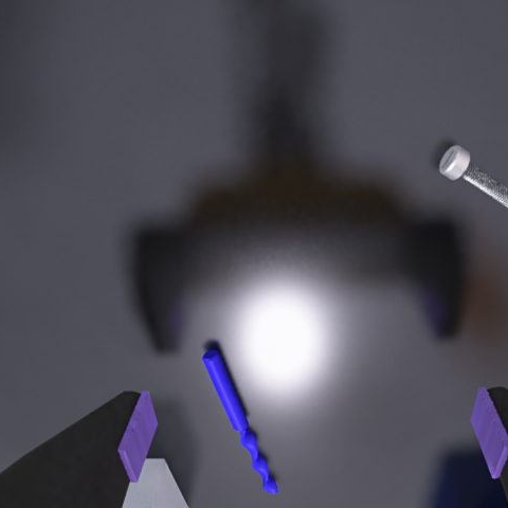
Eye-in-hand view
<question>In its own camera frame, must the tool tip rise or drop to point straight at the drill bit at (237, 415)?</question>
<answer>Down.</answer>
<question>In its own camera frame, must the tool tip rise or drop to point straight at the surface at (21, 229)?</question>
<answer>Up.</answer>
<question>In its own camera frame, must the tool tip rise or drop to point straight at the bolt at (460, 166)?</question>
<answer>Up.</answer>
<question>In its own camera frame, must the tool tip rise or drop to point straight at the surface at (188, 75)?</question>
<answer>Up.</answer>
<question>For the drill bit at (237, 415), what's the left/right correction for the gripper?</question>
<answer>2.2 centimetres to the left.</answer>
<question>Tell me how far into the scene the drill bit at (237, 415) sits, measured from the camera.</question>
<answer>12.8 centimetres.</answer>
